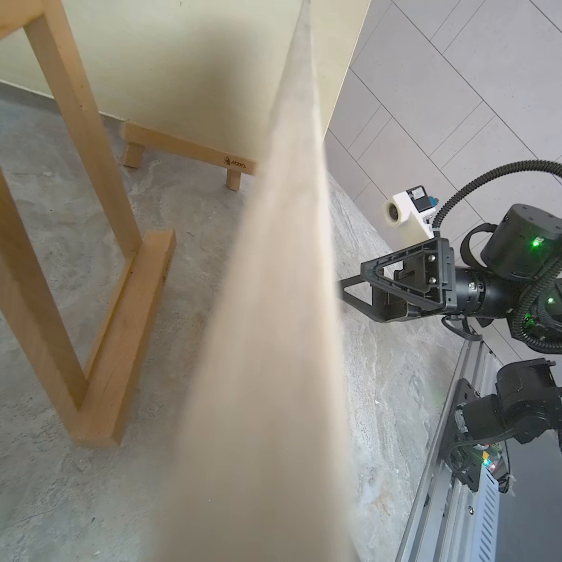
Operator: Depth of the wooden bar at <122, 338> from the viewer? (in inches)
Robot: about 9 in
